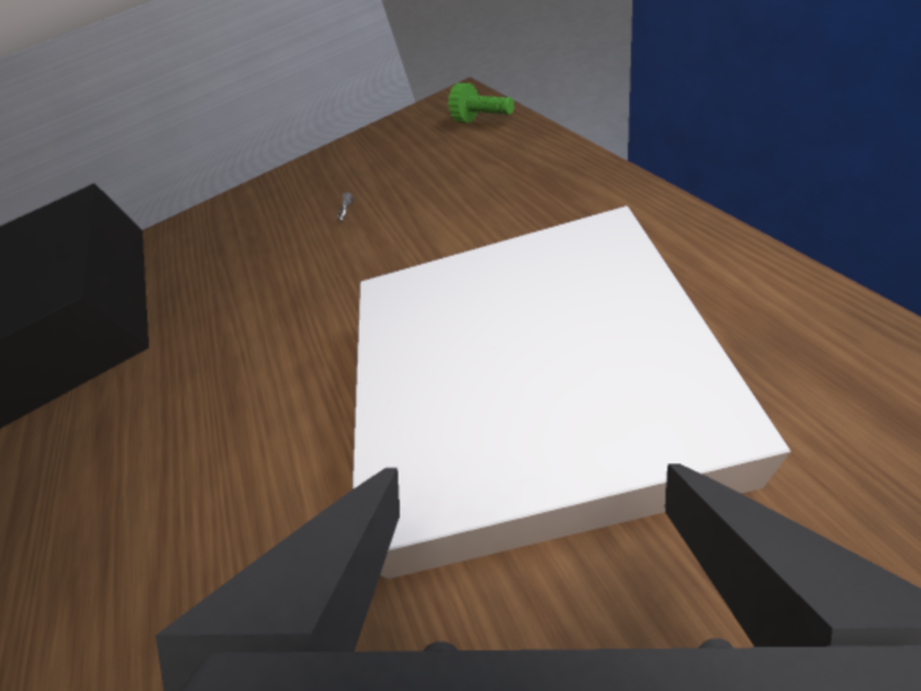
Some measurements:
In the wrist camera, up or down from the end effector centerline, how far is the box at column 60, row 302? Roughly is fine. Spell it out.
up by three centimetres
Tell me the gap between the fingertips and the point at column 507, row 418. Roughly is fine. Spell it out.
nine centimetres
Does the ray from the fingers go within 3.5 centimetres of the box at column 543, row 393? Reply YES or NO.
YES
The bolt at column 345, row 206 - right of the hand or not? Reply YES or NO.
NO
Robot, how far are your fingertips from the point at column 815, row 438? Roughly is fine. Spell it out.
seventeen centimetres
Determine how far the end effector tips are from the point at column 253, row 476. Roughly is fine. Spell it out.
twenty-two centimetres
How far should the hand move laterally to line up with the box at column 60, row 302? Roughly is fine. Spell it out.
left by thirty-two centimetres
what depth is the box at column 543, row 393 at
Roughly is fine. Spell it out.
twenty-one centimetres
